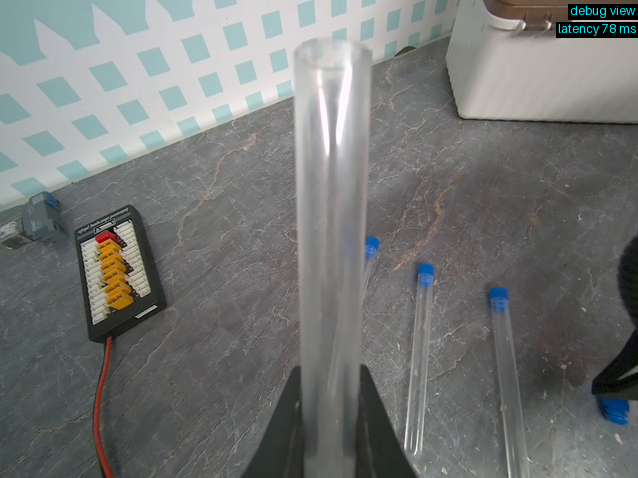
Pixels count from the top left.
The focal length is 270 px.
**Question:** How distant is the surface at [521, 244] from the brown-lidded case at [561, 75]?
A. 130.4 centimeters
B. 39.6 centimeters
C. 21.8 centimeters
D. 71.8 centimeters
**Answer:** C

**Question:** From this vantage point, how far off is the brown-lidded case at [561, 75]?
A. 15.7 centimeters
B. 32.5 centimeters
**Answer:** B

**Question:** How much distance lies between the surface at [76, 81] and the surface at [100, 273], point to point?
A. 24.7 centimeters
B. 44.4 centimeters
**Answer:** A

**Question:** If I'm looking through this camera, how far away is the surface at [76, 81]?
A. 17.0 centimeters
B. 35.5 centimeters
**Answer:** B

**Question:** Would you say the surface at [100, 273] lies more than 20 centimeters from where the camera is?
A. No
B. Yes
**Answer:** B

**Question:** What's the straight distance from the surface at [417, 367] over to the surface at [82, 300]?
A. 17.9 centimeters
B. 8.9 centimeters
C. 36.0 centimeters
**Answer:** C

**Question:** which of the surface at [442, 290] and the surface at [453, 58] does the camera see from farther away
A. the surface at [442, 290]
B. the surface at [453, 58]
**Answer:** B

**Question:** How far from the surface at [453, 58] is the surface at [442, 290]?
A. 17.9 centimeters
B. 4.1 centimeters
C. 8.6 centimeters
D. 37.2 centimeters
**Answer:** D

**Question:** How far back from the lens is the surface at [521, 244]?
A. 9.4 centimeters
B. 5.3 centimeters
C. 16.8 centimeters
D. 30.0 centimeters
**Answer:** D

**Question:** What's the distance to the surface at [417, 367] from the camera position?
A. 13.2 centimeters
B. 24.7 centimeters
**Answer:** B

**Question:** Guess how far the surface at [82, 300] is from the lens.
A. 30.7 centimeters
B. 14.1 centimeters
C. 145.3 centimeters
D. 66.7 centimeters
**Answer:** A

